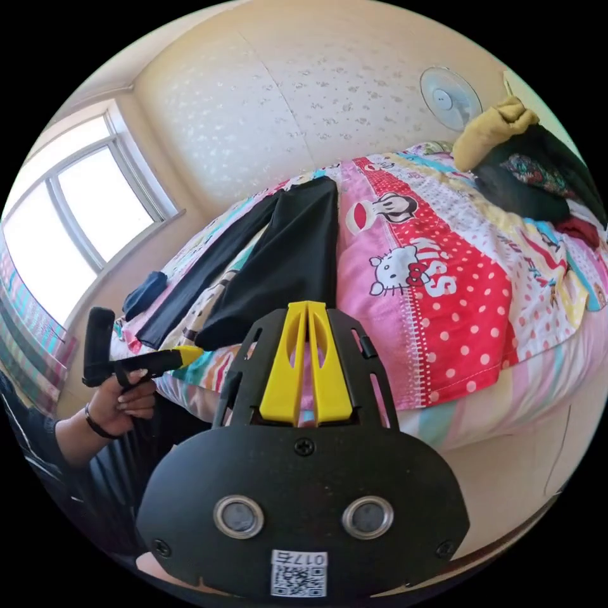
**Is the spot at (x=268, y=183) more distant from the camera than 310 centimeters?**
No.

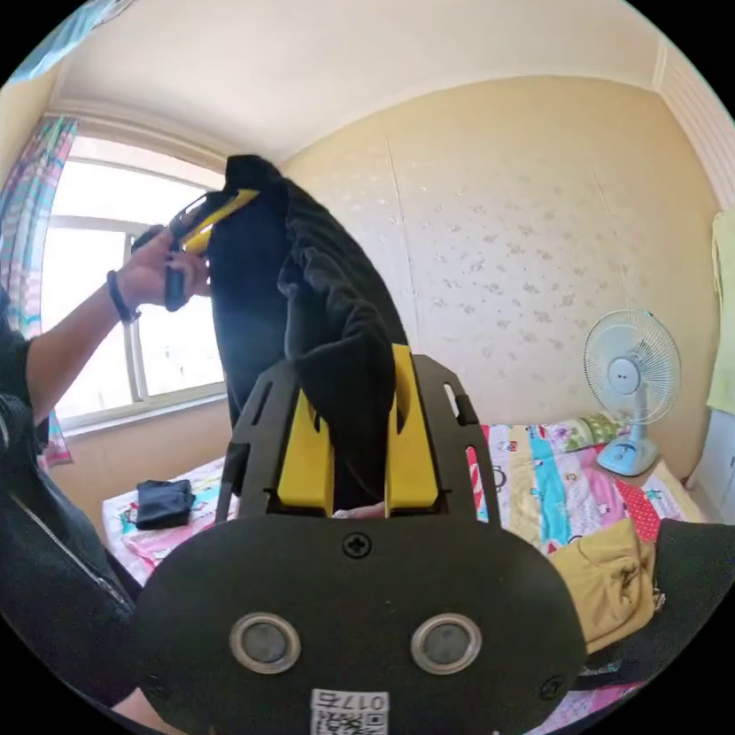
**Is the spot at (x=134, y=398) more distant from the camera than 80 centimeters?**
Yes.

